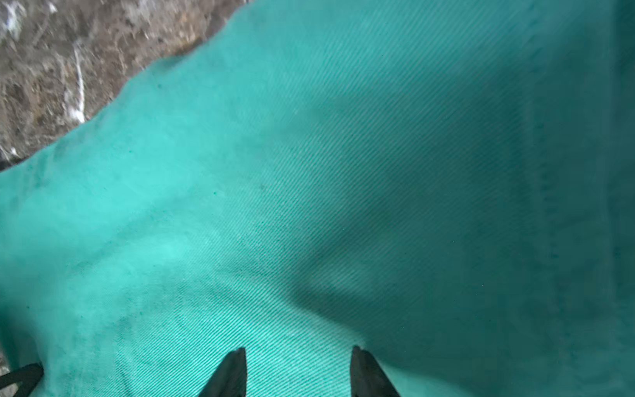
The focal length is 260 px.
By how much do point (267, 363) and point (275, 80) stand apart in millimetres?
123

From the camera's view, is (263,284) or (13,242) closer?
(263,284)

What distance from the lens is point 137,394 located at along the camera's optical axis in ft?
0.494

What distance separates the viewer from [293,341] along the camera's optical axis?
0.121m

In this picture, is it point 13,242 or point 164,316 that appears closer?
point 164,316

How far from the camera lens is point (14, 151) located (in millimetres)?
227

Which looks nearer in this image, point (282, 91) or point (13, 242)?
point (282, 91)

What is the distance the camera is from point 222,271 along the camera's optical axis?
0.417 feet

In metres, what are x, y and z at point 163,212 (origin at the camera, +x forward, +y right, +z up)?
(0.137, -0.086, -0.007)

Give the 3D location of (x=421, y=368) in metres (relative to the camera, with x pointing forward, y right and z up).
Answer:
(0.108, 0.042, -0.065)

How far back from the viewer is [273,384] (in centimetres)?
12.2

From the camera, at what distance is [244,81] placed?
0.374ft

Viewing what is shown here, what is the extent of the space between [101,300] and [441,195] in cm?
21.5

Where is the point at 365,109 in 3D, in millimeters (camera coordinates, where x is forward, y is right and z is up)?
(105, 18, 32)

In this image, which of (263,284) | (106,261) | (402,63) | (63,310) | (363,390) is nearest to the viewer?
(363,390)

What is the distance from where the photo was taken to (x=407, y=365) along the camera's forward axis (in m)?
0.109

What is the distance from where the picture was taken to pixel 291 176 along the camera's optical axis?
11.5cm

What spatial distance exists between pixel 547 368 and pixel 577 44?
101 mm

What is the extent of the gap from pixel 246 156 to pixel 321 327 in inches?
3.18

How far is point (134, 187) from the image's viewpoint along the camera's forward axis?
14.1 centimetres

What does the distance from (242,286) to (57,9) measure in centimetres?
24.7

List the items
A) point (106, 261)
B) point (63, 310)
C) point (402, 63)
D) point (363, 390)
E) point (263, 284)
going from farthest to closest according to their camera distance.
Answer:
point (63, 310) > point (106, 261) > point (263, 284) > point (402, 63) > point (363, 390)

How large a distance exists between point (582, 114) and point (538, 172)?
19mm
